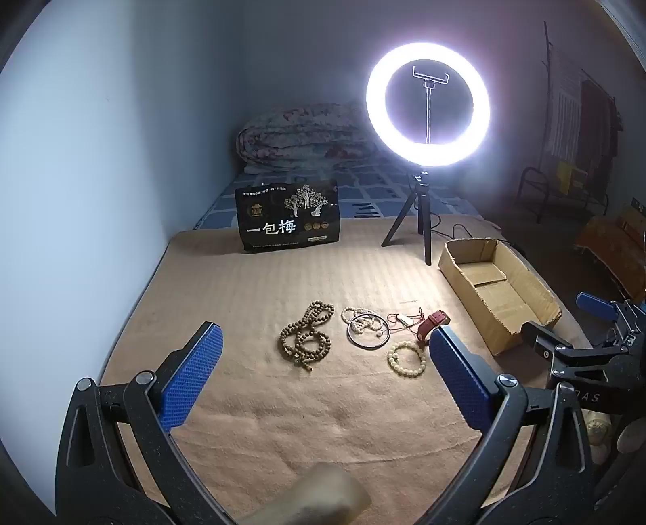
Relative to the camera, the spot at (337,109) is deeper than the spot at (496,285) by 66 centimetres.
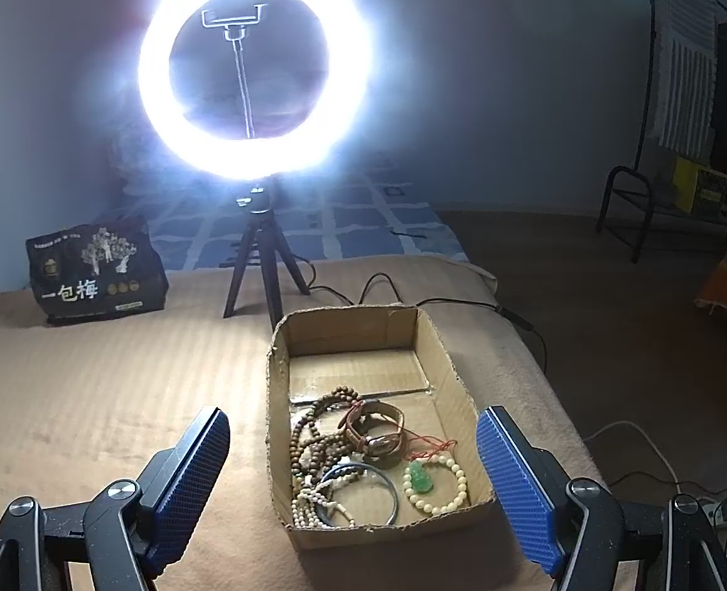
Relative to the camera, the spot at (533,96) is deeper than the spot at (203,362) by 108 centimetres.
